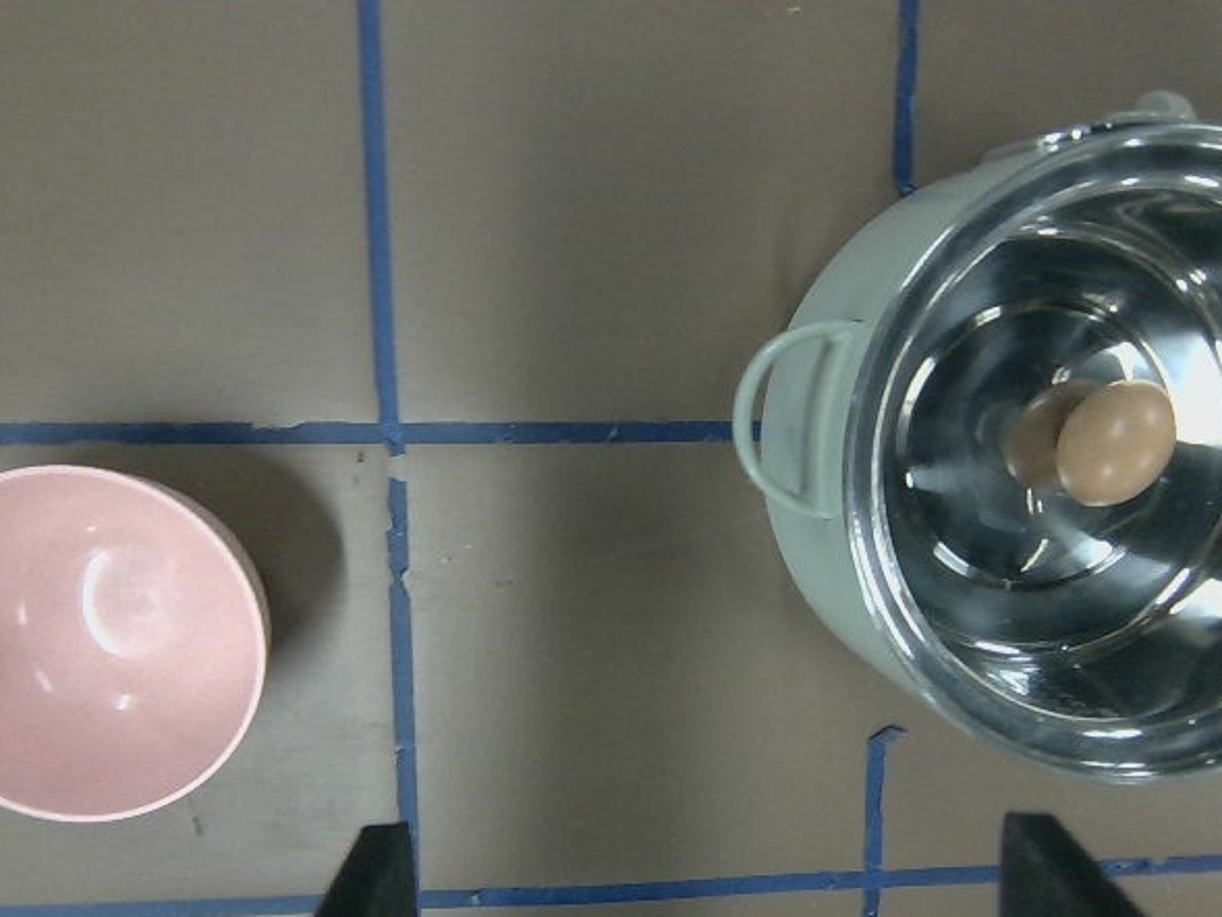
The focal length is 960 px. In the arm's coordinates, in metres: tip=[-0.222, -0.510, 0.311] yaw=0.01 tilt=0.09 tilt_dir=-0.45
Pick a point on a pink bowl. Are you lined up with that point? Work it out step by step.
Pink bowl: at (110, 606)
Going straight down, the gripper lands at: (600, 527)
Error right in the image ~ -0.228 m
Error up in the image ~ -0.030 m
Image right, in the arm's axes = (cos(yaw), sin(yaw)) = (cos(0.01), sin(0.01)) = (1.000, 0.010)
Image up, in the arm's axes = (-sin(yaw), cos(yaw)) = (-0.010, 1.000)
Move = error right * image right + error up * image up = -0.228 * (1.000, 0.010) + (-0.030) * (-0.010, 1.000) = (-0.228, -0.032) m
Target = tip + move = (-0.222, -0.510) + (-0.228, -0.032) = (-0.450, -0.542) m
Length of the move = sqrt((-0.228)**2 + (-0.032)**2) = 0.230 m
Lined up (within 0.02 m)? 0.230 >= 0.02, so no
